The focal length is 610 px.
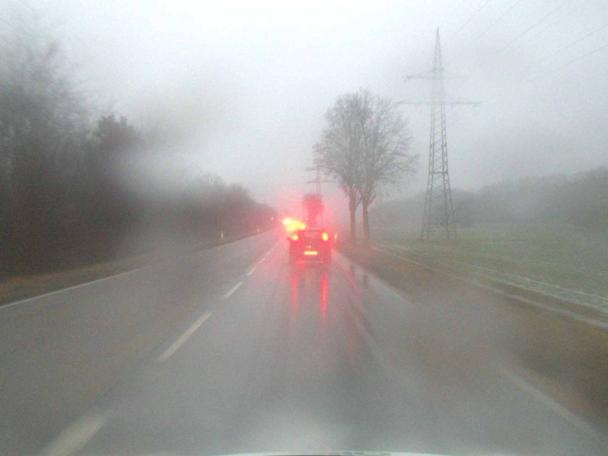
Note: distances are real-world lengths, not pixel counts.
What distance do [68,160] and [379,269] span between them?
15400 mm

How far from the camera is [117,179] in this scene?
34.9 metres

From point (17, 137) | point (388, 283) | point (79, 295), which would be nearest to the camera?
point (79, 295)

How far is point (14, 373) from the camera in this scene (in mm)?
6377

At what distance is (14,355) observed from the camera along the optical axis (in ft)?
23.7

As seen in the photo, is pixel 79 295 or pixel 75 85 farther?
pixel 75 85

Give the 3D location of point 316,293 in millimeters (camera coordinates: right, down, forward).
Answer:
(458, 2345, 22922)

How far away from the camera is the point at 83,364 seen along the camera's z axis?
688 centimetres

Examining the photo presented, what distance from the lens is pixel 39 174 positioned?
25.5 m

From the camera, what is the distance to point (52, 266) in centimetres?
2550

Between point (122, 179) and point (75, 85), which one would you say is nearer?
point (75, 85)

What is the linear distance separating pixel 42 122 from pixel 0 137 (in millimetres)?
1835

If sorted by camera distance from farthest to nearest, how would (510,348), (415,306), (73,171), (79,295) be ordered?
(73,171) → (79,295) → (415,306) → (510,348)

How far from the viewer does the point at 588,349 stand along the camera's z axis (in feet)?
25.4

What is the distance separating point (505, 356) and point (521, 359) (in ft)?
0.65

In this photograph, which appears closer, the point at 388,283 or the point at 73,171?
the point at 388,283

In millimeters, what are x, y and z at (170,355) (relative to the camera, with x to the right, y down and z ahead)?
(-1581, 1433, 7261)

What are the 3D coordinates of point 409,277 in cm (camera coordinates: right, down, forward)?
(296, 133, 1729)

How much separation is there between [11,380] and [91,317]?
430 cm

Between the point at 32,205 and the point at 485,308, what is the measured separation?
58.8 feet

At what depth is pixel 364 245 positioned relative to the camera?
43.6 meters

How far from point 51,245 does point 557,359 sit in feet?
70.8

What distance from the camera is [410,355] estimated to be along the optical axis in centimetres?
746
